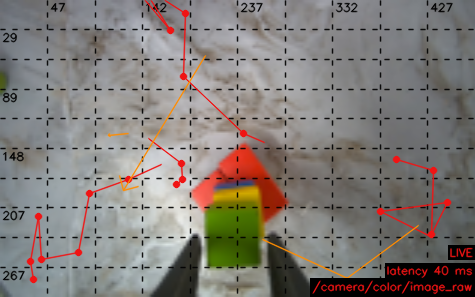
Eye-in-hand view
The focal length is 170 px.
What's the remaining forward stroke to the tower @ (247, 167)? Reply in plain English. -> 5.4 cm more.
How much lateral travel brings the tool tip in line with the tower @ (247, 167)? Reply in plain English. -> Looks like 1.2 cm right.
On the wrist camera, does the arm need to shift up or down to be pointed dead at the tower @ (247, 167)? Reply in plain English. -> Camera frame says up.
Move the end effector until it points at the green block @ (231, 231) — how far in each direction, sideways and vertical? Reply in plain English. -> Slide 0.0 cm left and 0.8 cm up.
